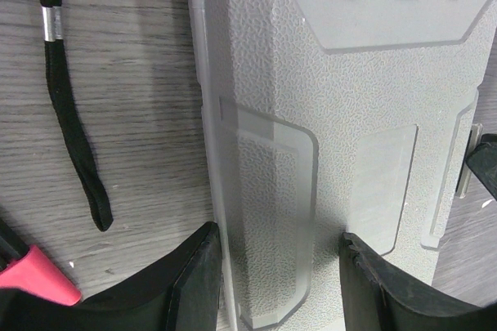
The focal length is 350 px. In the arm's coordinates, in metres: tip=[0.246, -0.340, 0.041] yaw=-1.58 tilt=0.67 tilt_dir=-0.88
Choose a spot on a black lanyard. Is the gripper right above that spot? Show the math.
Black lanyard: pixel (56, 63)
Spot straight below the gripper: (281, 240)
Error right in the image ≈ -0.065 m
Error up in the image ≈ 0.071 m
Image right, in the arm's axes = (cos(yaw), sin(yaw)) = (cos(-1.58), sin(-1.58)) = (-0.009, -1.000)
Image up, in the arm's axes = (-sin(yaw), cos(yaw)) = (1.000, -0.009)
Move = error right · image right + error up · image up = -0.065 · (-0.009, -1.000) + 0.071 · (1.000, -0.009) = (0.072, 0.064) m
Goal = tip + move = (0.246, -0.340) + (0.072, 0.064) = (0.318, -0.276) m
Length of the move = √(0.072² + 0.064²) = 0.096 m
Lined up (within 0.02 m)? 0.096 ≥ 0.02, so no
